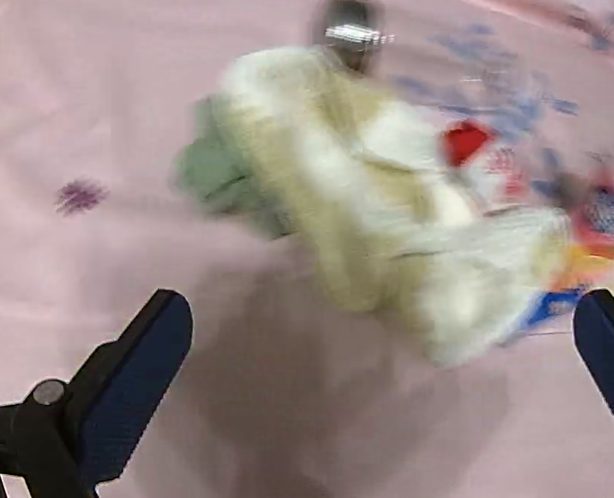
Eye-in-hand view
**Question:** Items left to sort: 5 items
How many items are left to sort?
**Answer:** There are 5 items left to sort.

**Question:** What is the depth value of the pink tablecloth at column 50, row 138? In cm, please. Leave out the unit.
**Answer:** 22.4

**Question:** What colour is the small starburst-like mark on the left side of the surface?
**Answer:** Purple

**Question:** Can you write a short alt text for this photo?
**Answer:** A blurry cream cloth above a pink surface with assorted items, seen between two dark gripper fingers.

**Question:** How far is the spot at column 465, row 306 from where the picture was taken? In cm, please. Leave out the unit.
**Answer:** 21.2

**Question:** From the camera, how far is the green cloth at column 211, row 176? In cm, please. Leave out the unit.
**Answer:** 20.6

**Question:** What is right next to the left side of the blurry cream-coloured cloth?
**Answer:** A green cloth-like item

